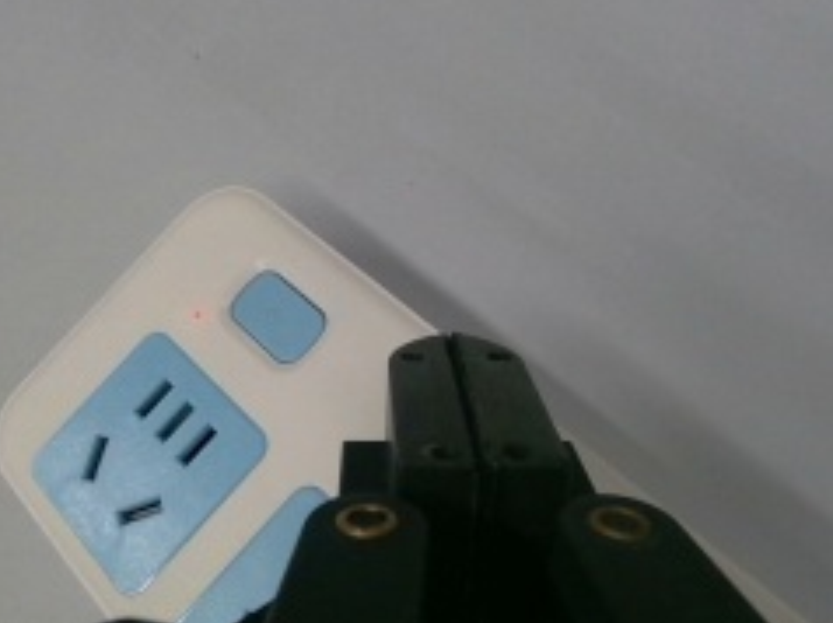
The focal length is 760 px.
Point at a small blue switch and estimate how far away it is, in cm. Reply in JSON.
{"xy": [274, 313], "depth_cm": 13.2}
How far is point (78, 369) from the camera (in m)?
0.140
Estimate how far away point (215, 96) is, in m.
0.193
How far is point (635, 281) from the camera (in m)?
0.145
